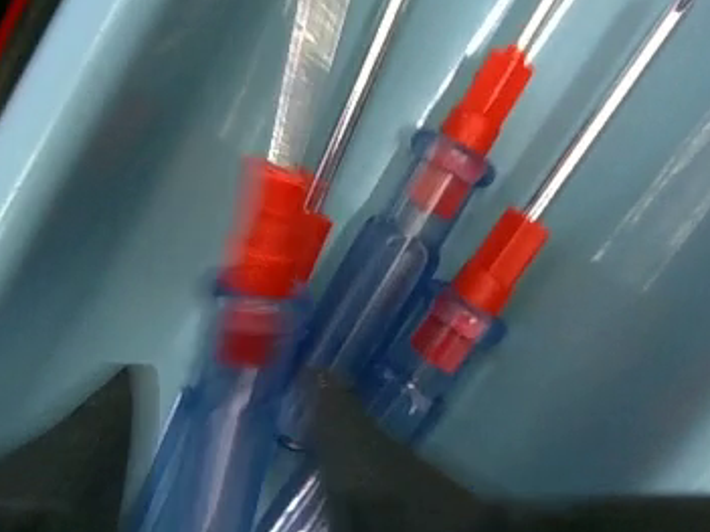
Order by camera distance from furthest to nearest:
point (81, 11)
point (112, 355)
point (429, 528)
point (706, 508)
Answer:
point (112, 355)
point (81, 11)
point (429, 528)
point (706, 508)

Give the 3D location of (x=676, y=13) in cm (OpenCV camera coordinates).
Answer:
(6.5, -5.2, 17.2)

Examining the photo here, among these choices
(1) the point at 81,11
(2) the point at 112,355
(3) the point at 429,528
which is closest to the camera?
(3) the point at 429,528

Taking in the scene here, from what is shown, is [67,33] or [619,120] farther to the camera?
[619,120]

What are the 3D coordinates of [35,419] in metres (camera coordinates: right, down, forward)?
(-0.070, 0.034, 0.166)

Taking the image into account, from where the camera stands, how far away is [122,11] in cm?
11.9

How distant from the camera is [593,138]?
0.574 feet

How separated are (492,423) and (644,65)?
0.273ft

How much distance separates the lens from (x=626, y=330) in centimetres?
17.8

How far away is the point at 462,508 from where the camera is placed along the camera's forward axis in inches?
3.21

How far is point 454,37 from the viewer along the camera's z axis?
0.174 m

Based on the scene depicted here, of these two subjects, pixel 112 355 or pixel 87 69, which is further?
pixel 112 355

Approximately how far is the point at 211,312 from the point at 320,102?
53mm

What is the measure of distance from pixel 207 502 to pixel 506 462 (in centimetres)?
6.9

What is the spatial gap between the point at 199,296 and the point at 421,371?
5.3 cm

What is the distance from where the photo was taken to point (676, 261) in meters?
0.175

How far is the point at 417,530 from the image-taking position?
2.87 inches

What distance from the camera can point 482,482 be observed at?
0.186 meters

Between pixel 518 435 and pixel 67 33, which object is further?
pixel 518 435

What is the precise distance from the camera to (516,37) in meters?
0.175

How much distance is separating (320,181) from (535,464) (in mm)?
80

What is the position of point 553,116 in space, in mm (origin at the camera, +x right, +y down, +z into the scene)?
(42, -32, 177)
